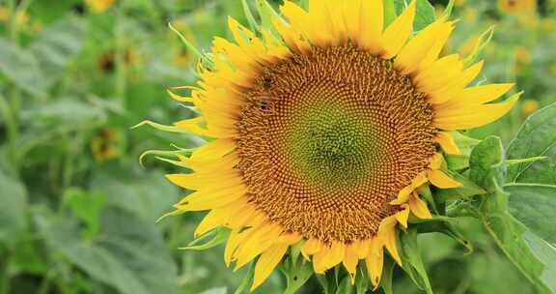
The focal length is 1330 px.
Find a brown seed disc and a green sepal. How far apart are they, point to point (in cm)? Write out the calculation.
Brown seed disc: pixel (331, 141), depth ≈ 104.7 cm
Green sepal: pixel (444, 229), depth ≈ 98.8 cm
Offset across the image ≈ 10.5 cm
Depth offset = 104.7 - 98.8 = 5.9 cm
Distance = √(offset across the image² + depth offset²) = √(10.5² + 5.9²) = 12.0 cm
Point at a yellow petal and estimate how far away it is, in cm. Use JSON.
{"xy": [473, 114], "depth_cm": 96.9}
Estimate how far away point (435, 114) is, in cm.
99.7
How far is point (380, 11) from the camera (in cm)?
97.4
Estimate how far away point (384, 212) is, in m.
1.01
